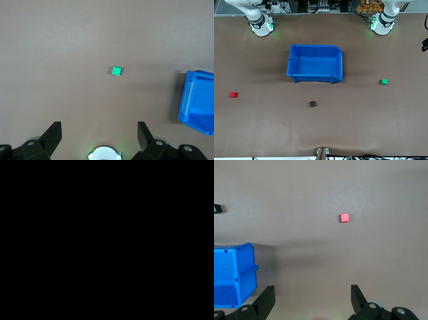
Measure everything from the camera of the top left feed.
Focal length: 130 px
**Question:** Tool tip moves 100 centimetres along its heading. Still short of the green cube at [116, 70] afterwards?
**Answer:** no

**Question:** how far up or down should you move the gripper, in its own frame, to line up on the green cube at [116, 70] (cm)?
**Answer:** up 7.3 centimetres

**Question:** What side-to-side motion aligns the claw with the green cube at [116, 70] (cm)?
**Answer:** right 4.9 centimetres

